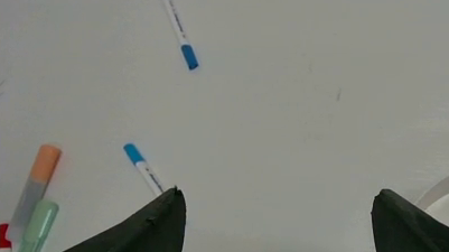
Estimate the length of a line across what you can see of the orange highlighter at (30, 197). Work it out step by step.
Physical span ≈ 12.0 cm
Opposite edges: (12, 241), (52, 146)
Span in the image = √((52 − 12)² + (241 − 146)²) = 103 px
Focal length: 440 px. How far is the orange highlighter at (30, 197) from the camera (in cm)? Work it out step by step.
Depth = focal length × physical span / span in the image = 440 × 12.0 / 103 = 51.3 cm
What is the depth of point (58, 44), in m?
0.599
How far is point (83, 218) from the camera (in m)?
0.500
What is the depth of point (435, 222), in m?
0.111
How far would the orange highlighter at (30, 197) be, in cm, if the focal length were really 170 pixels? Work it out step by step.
Depth = focal length × physical span / span in the image = 170 × 12.0 / 103 = 19.8 cm
